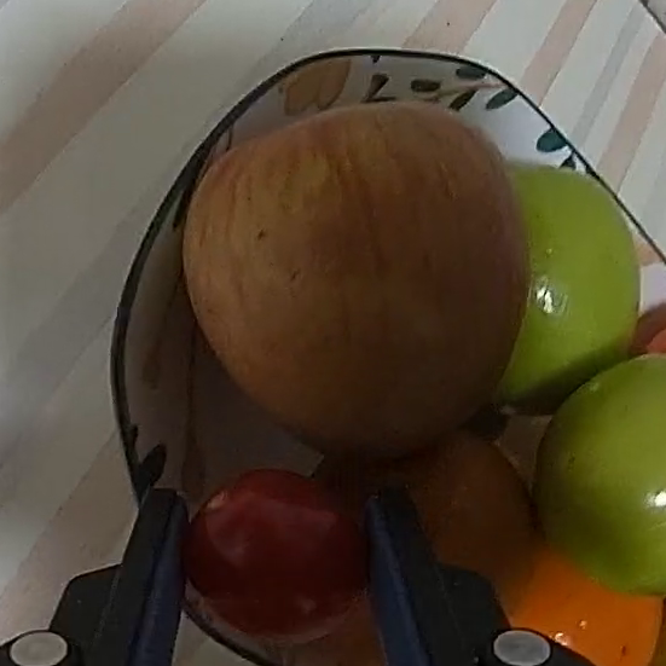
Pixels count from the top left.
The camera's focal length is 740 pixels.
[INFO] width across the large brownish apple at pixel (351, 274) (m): 0.057
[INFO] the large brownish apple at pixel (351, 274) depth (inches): 4.3
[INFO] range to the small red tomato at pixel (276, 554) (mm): 108
